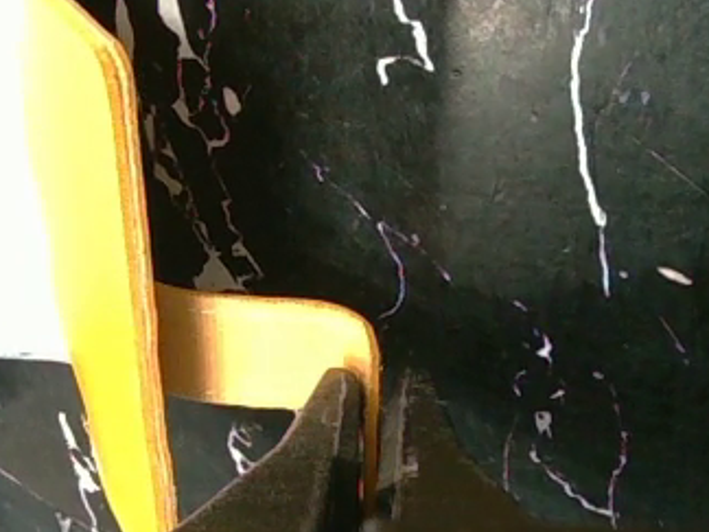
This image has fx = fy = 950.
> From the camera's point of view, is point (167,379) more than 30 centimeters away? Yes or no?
No.
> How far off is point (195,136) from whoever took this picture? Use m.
That's 0.171 meters.
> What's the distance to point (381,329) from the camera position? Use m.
I'd estimate 0.160 meters.
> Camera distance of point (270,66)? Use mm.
About 151 millimeters from the camera.
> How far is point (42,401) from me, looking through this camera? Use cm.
Looks like 26.6 centimeters.
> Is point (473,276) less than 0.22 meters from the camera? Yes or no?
Yes.
